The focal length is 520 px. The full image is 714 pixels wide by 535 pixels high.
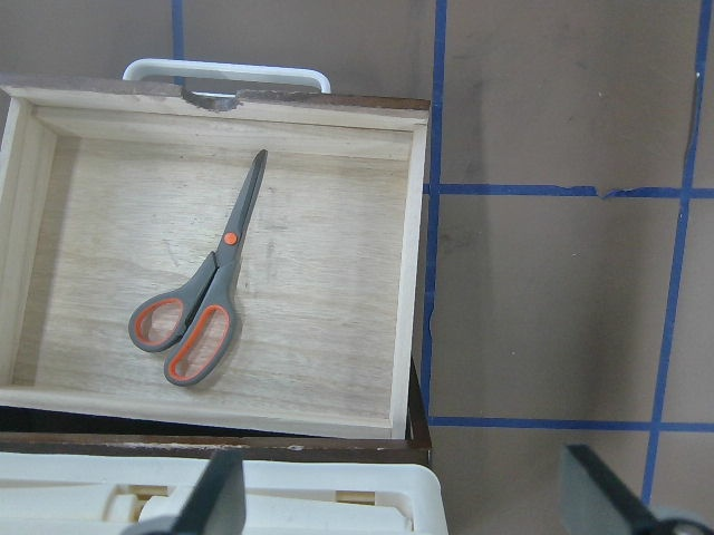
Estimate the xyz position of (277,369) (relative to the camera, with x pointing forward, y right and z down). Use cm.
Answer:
(40.7, -6.8, 8.3)

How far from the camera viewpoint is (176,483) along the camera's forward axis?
29.5 cm

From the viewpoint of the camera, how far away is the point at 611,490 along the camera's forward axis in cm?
11.7

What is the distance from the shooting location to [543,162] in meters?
0.491

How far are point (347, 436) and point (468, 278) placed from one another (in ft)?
0.735

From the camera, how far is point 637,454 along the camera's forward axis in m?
0.537

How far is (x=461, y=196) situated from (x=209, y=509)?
42.4 cm

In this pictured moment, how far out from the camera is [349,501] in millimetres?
290

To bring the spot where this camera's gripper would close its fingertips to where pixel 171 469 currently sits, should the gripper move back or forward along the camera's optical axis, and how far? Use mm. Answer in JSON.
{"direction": "forward", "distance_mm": 147}

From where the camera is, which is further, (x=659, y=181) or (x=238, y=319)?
(x=659, y=181)

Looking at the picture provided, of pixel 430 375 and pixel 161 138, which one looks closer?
pixel 161 138

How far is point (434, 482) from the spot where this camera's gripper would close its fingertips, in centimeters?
16.9

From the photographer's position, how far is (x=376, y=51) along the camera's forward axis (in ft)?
1.570

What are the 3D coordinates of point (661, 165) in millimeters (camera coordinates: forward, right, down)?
(488, 283, -94)

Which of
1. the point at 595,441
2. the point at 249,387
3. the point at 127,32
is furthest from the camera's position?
the point at 595,441

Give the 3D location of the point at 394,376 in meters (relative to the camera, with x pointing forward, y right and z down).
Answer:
(0.378, 0.023, 0.082)

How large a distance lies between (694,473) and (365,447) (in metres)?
0.423

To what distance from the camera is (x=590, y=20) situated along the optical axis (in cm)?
46.8

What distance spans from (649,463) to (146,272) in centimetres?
53.2

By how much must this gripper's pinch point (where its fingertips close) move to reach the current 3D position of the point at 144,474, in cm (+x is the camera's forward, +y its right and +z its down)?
(14.3, -13.9, 6.4)

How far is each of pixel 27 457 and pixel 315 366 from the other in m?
0.196

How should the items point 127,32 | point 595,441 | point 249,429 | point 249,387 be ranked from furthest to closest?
point 595,441
point 127,32
point 249,387
point 249,429

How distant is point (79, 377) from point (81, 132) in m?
0.201

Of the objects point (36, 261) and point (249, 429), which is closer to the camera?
point (249, 429)

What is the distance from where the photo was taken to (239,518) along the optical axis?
0.454 ft

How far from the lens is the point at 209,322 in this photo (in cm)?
40.8

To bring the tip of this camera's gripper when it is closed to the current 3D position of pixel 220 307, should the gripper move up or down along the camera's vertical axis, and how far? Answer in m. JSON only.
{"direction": "up", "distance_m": 0.026}
